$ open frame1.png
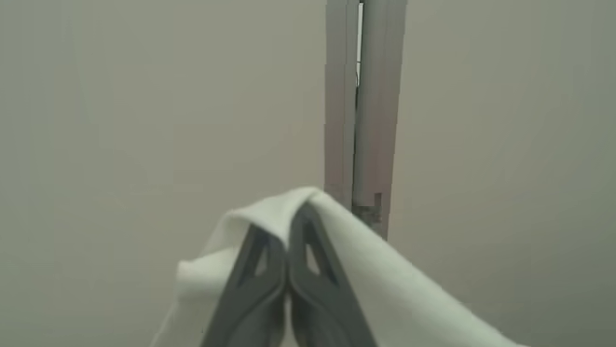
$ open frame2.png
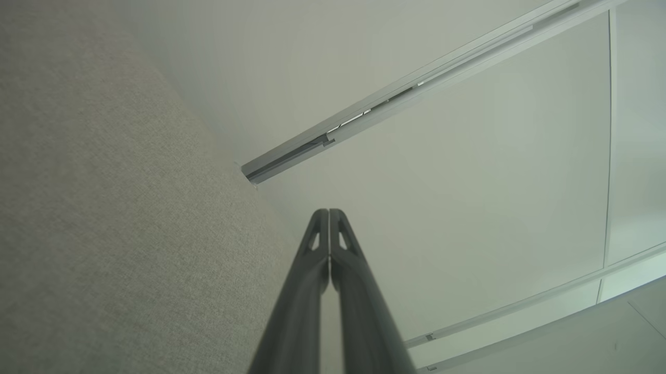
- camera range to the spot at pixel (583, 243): 957 millimetres
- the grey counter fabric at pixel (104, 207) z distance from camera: 171 millimetres
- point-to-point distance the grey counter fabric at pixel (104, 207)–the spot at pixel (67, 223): 27 millimetres
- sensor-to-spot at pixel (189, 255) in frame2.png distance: 222 millimetres
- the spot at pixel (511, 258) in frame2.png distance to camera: 973 millimetres
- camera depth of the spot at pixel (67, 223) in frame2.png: 145 millimetres
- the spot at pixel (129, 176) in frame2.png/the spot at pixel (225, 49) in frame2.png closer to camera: the spot at pixel (129, 176) in frame2.png
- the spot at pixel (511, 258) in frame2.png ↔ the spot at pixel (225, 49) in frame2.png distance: 1178 millimetres
